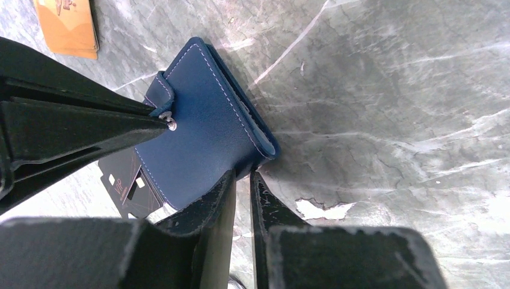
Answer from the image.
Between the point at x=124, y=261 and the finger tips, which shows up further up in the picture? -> The finger tips are further up in the picture.
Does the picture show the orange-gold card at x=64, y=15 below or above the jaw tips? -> In the picture, the orange-gold card at x=64, y=15 is above the jaw tips.
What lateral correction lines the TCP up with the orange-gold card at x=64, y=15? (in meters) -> 0.150 m to the left, roughly.
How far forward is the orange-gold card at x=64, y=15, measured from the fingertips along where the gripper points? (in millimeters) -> Still 132 mm.
